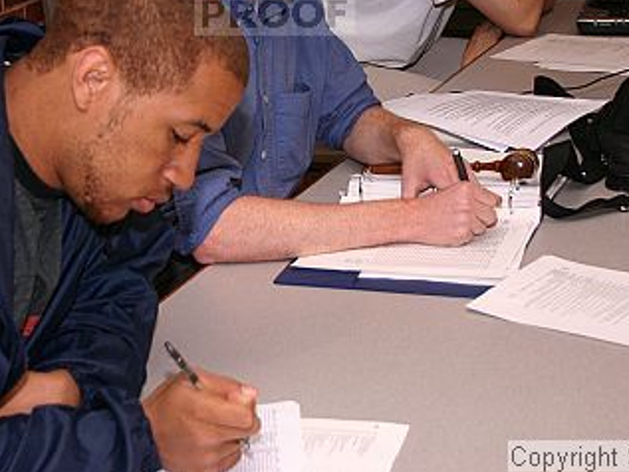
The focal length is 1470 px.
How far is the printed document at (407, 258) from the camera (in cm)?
217.2
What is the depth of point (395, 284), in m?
2.09
